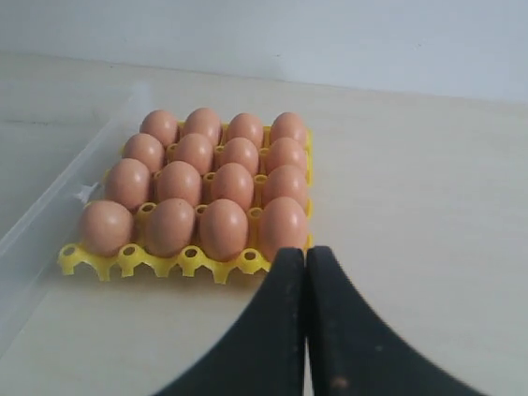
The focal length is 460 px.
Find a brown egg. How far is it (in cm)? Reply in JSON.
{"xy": [284, 222], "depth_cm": 38.2}
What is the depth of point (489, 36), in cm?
66.5
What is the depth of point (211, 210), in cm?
38.5
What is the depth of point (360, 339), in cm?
7.5
